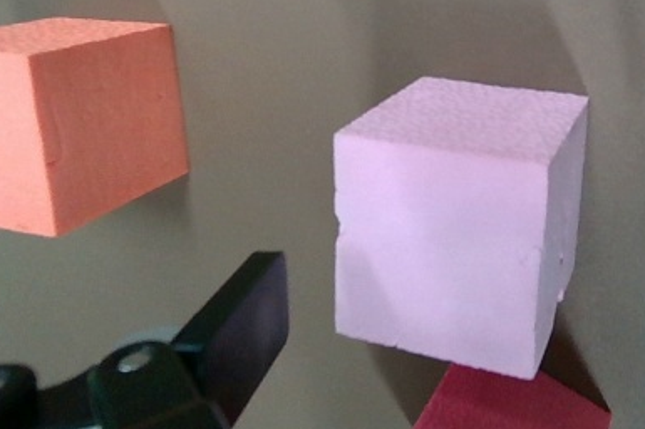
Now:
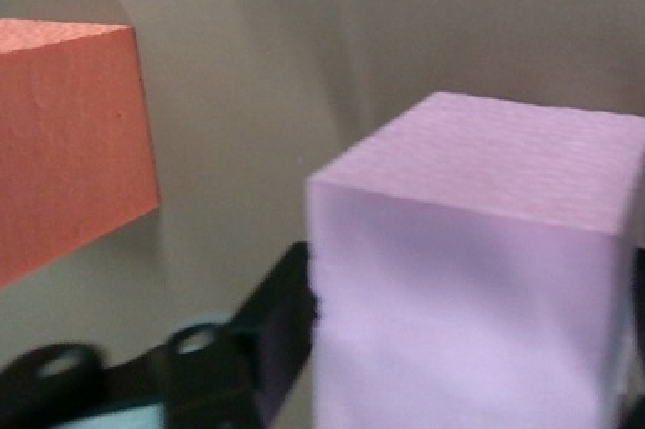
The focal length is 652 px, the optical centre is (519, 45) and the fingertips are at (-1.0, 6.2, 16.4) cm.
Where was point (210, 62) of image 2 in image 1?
[235, 54]
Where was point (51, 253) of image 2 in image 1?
[111, 203]
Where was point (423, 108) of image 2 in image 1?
[413, 87]
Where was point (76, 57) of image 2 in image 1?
[129, 49]
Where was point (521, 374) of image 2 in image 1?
[480, 268]
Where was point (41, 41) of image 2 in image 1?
[102, 35]
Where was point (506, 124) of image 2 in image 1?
[476, 99]
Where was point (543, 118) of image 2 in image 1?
[504, 95]
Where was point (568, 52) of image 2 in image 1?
[523, 47]
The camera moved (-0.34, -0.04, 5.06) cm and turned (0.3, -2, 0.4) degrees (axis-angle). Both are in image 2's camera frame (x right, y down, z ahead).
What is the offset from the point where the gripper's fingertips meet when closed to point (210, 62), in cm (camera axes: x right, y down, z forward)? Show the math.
Same point in image 1: (235, 54)
Lens distortion: small
Corrected for the turn = (235, 54) rotated by (-0.3, 2, -0.4) degrees = (262, 59)
Shift in x = 262 - 210 = 52 px
Pixels from centre = 262 - 519 = -257 px
Depth = (focal length × move right - pixels from centre × move ahead) / shift = (652 × (-0.34) - (-257) × 5.06) / 52 = (-221.68 - (-1300.42)) / 52 = 1078.74 / 52 = 20.7 cm
Right of the camera = (x - centre x) × depth / focal length = (210 - 519) × 20.7 / 652 = -9.8 cm
Down from the camera = (y - centre y) × depth / focal length = (62 - 45) × 20.7 / 652 = 0.5 cm
From the fingertips = (right, down, depth) - fingertips = (-9.8, 0.5, 20.7) - (-1.0, 6.2, 16.4) = (-8.8, -5.7, 4.3) cm
If I closed now, would that point be between the fingertips? no
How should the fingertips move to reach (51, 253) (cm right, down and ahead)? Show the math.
Same point in image 1: (111, 203)
Lens distortion: small
Corrected for the turn = (111, 203) rotated by (-0.3, 2, -0.4) degrees = (143, 206)
Shift in x = 143 - 51 = 92 px
Pixels from centre = 143 - 519 = -376 px
Depth = (focal length × move right - pixels from centre × move ahead) / shift = (652 × (-0.34) - (-376) × 5.06) / 92 = (-221.68 - (-1902.56)) / 92 = 1680.88 / 92 = 18.3 cm
Right of the camera ≈ -13.3 cm
Down from the camera ≈ 5.9 cm
From the fingertips = (right, down, depth) - fingertips = (-13.3, 5.9, 18.3) - (-1.0, 6.2, 16.4) = (-12.3, -0.3, 1.9) cm
If I closed now, would that point be between the fingertips? no
